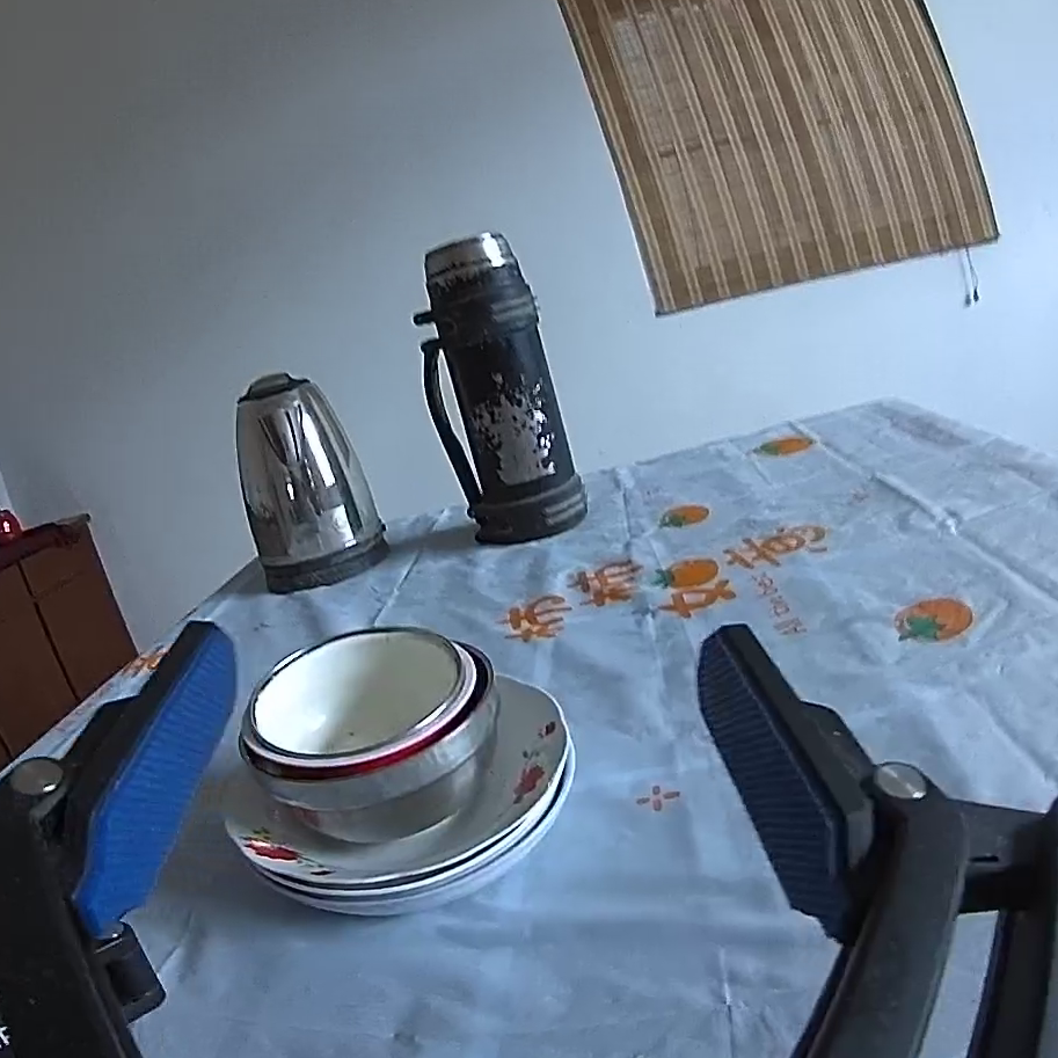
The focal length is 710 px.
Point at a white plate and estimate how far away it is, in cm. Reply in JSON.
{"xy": [529, 737], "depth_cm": 34.2}
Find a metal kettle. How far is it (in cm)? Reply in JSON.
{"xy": [316, 529], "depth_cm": 82.0}
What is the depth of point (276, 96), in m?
2.019
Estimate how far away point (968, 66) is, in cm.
161.2
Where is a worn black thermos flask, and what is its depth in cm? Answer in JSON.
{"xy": [523, 486], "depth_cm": 76.2}
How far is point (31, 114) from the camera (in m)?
2.200
